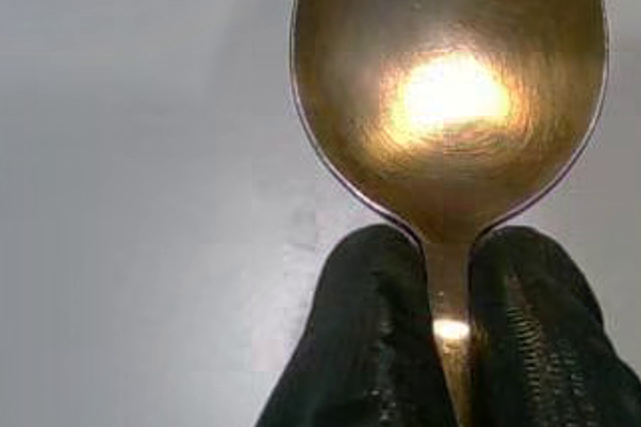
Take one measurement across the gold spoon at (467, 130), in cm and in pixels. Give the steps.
True size ≈ 4.2 cm
Endpoints: (290, 62), (567, 169)
Size in pixels = sqrt((567 - 290)^2 + (169 - 62)^2) = 297 px
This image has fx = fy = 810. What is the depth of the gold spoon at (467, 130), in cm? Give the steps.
Distance from the camera = focal length * true size / size in pixels = 810 * 4.2 / 297 = 11.5 cm
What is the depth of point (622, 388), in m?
0.07
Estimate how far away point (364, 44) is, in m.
0.12
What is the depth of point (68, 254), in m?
0.15
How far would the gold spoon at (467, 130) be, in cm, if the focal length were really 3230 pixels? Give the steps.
Distance from the camera = focal length * true size / size in pixels = 3230 * 4.2 / 297 = 45.7 cm
